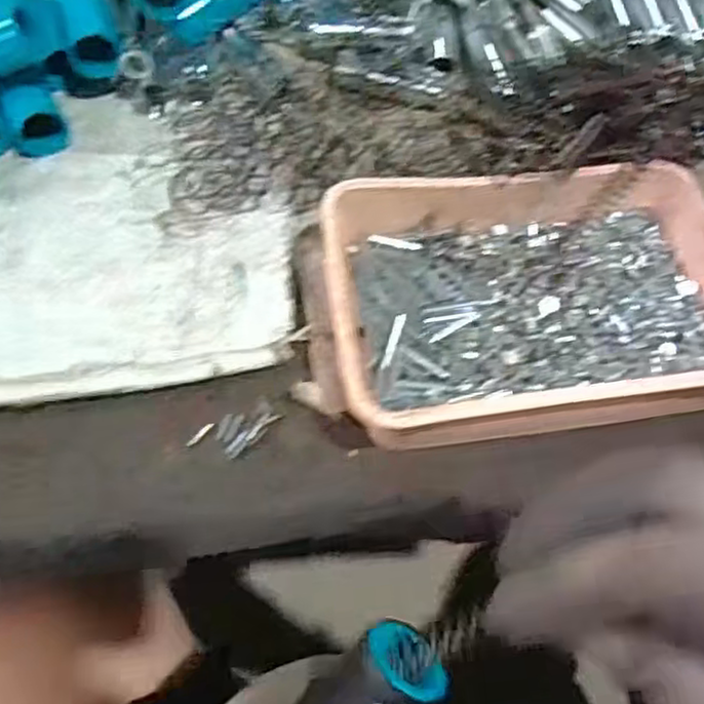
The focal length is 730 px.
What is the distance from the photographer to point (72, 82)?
0.477m

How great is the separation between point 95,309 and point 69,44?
0.171 m

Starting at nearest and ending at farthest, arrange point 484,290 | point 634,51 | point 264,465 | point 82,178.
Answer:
point 264,465 → point 484,290 → point 82,178 → point 634,51

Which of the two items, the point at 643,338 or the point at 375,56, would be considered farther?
the point at 375,56

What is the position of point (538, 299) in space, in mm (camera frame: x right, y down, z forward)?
(97, -27, 372)

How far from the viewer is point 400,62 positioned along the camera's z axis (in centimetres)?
46.8

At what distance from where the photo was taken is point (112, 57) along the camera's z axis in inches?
17.62

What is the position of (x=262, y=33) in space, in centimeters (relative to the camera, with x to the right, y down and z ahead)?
(-5.8, -20.9, 48.4)

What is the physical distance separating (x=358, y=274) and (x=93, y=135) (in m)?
0.204

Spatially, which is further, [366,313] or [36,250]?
[36,250]

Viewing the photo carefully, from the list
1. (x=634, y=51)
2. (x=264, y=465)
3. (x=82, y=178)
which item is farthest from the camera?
(x=634, y=51)

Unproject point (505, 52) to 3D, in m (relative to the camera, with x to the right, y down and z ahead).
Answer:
(0.104, -0.203, 0.491)

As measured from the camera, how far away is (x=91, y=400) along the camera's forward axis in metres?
0.337

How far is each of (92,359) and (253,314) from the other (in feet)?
0.259

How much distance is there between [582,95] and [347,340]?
24.9 cm

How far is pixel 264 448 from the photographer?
336 millimetres

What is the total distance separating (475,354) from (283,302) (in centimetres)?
10.2

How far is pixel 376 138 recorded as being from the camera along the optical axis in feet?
1.448

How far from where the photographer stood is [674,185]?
383 millimetres

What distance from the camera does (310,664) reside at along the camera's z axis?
267mm

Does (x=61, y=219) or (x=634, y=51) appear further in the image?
(x=634, y=51)

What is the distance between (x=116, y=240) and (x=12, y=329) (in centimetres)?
7.4

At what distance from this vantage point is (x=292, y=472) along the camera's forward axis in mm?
332
